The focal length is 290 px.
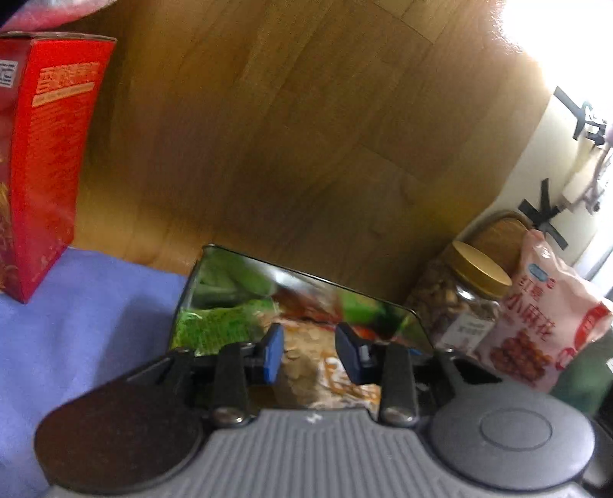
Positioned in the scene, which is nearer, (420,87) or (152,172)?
(420,87)

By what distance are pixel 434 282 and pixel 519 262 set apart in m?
0.17

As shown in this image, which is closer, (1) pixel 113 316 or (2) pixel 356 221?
(1) pixel 113 316

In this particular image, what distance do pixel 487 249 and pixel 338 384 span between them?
30.3 cm

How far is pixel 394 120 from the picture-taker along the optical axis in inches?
8.74

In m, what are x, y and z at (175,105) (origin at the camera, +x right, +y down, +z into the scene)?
(-0.115, -0.132, 0.191)

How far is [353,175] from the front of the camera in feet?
0.84

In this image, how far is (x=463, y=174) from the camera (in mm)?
263

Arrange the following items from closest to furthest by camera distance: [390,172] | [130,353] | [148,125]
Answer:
1. [130,353]
2. [148,125]
3. [390,172]

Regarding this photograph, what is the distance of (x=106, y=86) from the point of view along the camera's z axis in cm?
16.1

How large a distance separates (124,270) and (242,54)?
21.0 centimetres

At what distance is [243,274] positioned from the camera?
21.1cm

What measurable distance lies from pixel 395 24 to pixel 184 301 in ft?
0.84

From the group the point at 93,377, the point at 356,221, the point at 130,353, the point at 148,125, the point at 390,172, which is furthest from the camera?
the point at 356,221

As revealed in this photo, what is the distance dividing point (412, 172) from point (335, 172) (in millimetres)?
78

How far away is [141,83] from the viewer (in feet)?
0.56

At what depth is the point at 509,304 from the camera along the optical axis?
34.6 centimetres

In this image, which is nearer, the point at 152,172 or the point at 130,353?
the point at 130,353

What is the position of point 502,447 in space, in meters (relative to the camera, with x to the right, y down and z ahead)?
(0.041, 0.040, 0.042)

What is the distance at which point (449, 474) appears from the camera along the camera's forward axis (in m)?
0.04

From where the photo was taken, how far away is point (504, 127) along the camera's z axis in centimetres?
22.7

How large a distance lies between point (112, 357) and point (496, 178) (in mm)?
405

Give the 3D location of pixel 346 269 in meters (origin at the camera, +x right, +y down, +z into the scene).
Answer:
(0.038, 0.007, 0.335)
